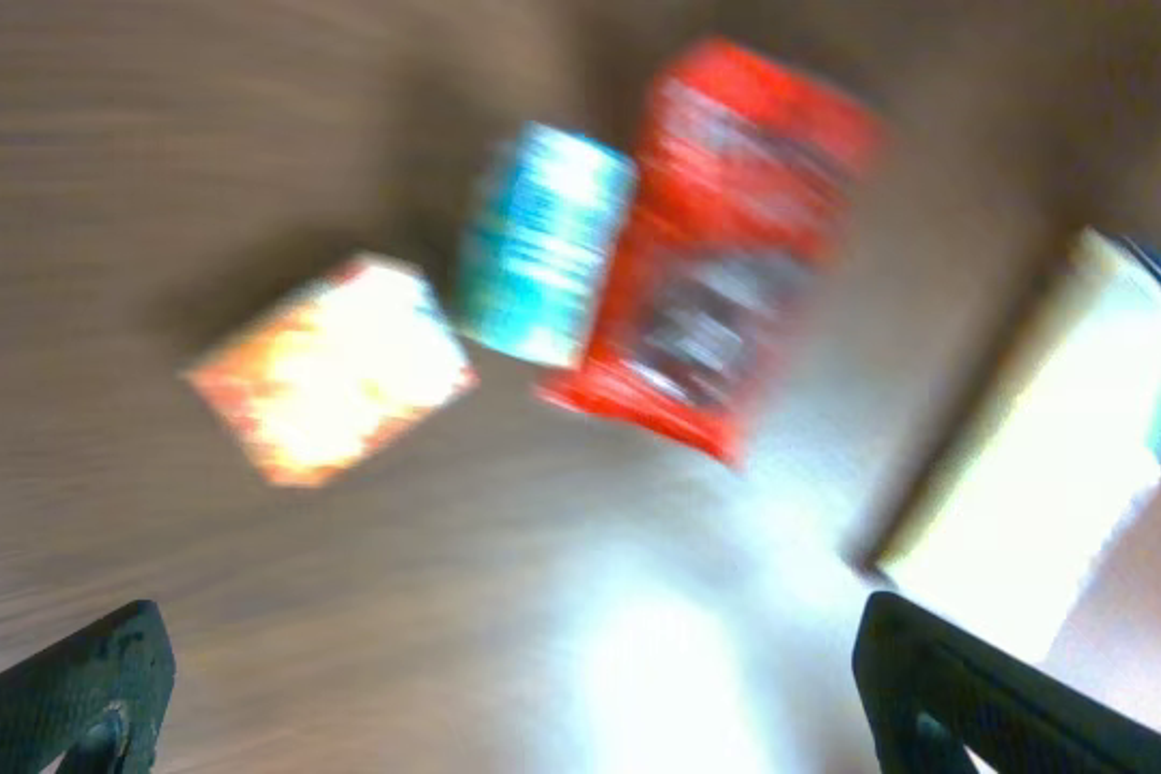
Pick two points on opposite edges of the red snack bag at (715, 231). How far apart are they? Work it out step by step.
Physical span ~ 15.4 cm
Endpoints: (636, 422), (784, 69)
Span in the image = sqrt((784 - 636)**2 + (422 - 69)**2) = 383 px
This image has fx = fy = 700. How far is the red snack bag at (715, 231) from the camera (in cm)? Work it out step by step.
Depth = focal length * physical span / span in the image = 700 * 15.4 / 383 = 28.1 cm
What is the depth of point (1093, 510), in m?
0.441
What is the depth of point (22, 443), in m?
0.242
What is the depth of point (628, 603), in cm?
34.0
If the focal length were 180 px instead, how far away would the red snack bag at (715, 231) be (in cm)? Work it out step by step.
Depth = focal length * physical span / span in the image = 180 * 15.4 / 383 = 7.2 cm
